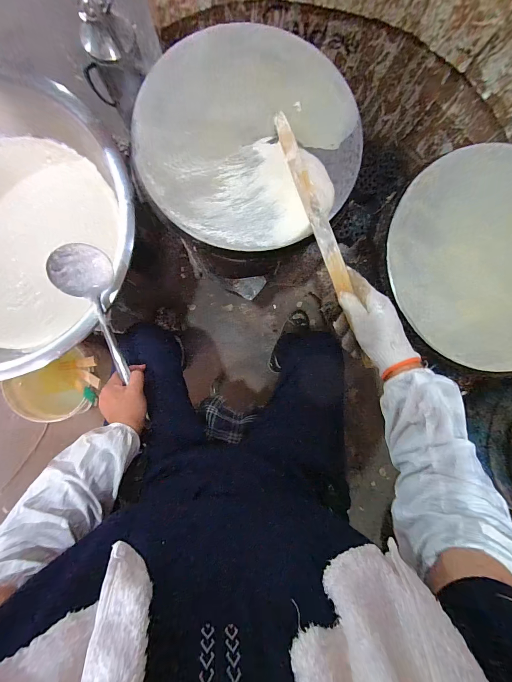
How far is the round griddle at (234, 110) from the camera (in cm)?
49.3
